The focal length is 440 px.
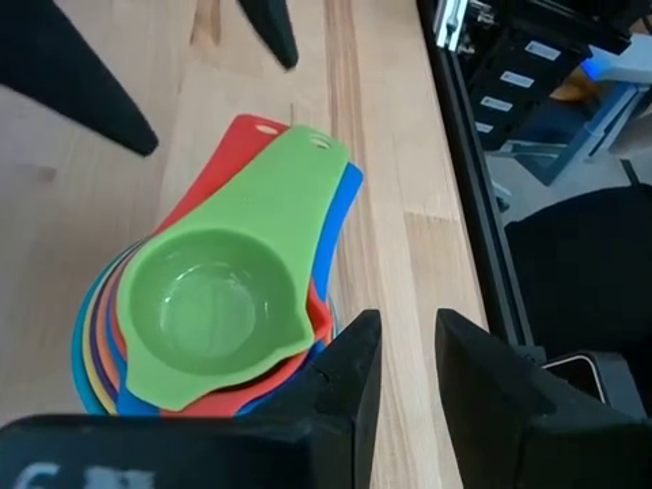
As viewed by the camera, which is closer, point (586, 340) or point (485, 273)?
point (485, 273)

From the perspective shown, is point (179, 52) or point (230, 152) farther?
point (179, 52)

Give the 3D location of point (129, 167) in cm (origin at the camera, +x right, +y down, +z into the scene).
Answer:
(-10.3, -4.0, 24.1)

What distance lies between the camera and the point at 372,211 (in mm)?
276

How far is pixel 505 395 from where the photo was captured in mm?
62

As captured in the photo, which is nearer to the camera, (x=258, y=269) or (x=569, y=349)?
(x=258, y=269)

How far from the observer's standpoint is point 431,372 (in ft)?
0.766

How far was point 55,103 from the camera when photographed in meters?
0.163

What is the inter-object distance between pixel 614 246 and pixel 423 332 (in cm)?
38.6

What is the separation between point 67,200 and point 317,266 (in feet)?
0.456

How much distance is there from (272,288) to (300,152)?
2.58 inches

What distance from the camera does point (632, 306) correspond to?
480 mm

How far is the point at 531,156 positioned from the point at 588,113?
0.145 meters

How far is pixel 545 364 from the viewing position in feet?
0.747

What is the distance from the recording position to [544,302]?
49.5 centimetres

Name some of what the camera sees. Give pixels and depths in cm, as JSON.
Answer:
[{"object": "green cup", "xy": [205, 313], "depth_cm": 14.9}, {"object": "black frame rail", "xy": [470, 204], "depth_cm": 30.9}]

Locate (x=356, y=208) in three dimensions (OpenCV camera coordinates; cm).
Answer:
(2.0, -2.2, 27.3)

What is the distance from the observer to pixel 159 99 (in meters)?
0.269
